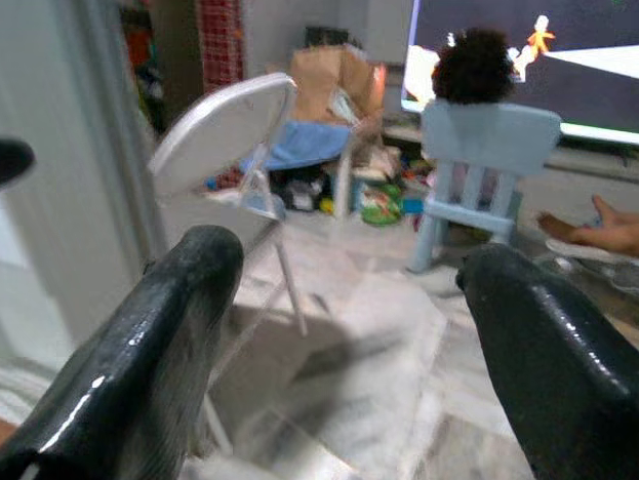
Based on this photo, what's the distance between the spot at pixel x=349, y=321 and the spot at pixel x=351, y=404?
(A) 0.61 m (B) 0.29 m (C) 2.67 m (D) 1.27 m
Answer: (B) 0.29 m
Camera-to-spot at pixel x=351, y=404 range?
(A) 1.00 m (B) 2.25 m (C) 0.66 m (D) 1.50 m
Answer: (A) 1.00 m
farther from camera: the spot at pixel x=100, y=48 than the spot at pixel x=119, y=181?
(A) No (B) Yes
Answer: (A) No
How far back from the lens is the spot at pixel x=349, y=321?
(A) 1.24 m (B) 2.13 m
Answer: (A) 1.24 m
